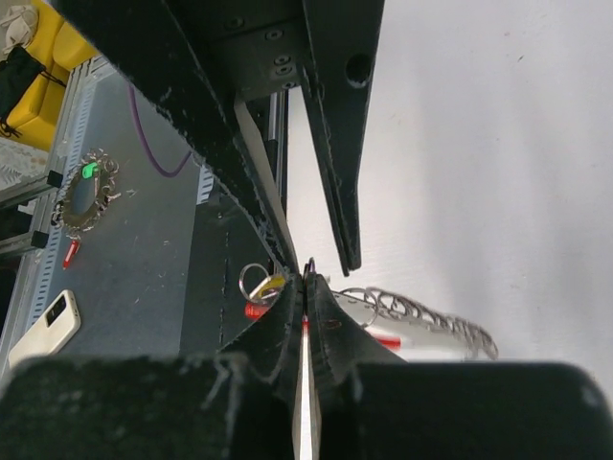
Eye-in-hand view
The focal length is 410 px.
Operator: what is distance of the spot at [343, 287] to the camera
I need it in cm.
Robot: 42.4
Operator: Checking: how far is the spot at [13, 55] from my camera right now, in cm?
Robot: 223.3
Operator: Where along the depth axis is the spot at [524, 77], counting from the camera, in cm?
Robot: 39.8
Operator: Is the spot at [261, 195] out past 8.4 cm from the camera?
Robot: yes
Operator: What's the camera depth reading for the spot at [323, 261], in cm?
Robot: 44.6
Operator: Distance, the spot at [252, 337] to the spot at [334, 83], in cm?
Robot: 7.3
